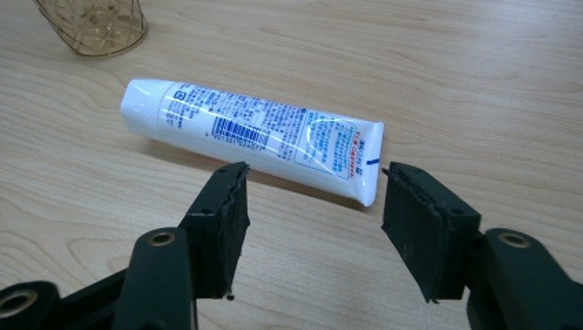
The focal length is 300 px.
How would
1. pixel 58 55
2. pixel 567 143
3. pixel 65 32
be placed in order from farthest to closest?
pixel 58 55 → pixel 65 32 → pixel 567 143

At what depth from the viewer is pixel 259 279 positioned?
0.148 m

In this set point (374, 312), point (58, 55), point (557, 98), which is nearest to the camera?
point (374, 312)

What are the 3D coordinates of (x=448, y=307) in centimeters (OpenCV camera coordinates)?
(7.3, 6.6, 13.7)

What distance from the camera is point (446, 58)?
0.241 meters

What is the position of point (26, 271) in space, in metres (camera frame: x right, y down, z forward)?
(-0.137, 0.056, 0.154)

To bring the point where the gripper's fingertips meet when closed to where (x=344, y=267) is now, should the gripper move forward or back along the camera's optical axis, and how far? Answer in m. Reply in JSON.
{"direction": "forward", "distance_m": 0.037}

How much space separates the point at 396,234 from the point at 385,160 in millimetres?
99

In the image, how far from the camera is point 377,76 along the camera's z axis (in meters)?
0.231

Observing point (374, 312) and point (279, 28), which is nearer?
point (374, 312)

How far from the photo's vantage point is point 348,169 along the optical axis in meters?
0.170

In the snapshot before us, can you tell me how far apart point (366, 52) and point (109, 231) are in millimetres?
226

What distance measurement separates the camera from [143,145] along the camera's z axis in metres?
0.200

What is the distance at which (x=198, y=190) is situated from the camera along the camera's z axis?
0.179m

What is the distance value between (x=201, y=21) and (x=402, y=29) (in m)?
0.188

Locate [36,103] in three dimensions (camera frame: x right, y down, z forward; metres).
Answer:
(-0.196, -0.047, 0.228)

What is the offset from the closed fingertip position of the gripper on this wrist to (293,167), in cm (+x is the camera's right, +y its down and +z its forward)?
(-0.7, -0.5, 5.3)

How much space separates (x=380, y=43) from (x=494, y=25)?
0.108 meters

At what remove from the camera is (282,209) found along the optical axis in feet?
0.556

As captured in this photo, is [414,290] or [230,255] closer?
[230,255]

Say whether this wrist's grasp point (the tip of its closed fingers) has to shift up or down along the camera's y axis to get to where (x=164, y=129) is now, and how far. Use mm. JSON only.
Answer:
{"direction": "up", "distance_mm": 27}

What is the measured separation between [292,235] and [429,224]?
9.5cm

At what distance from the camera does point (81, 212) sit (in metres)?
0.173

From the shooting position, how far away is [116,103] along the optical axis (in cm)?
22.5

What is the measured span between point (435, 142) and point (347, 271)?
104 mm

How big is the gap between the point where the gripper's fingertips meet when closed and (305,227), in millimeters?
57

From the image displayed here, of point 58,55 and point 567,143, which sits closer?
point 567,143
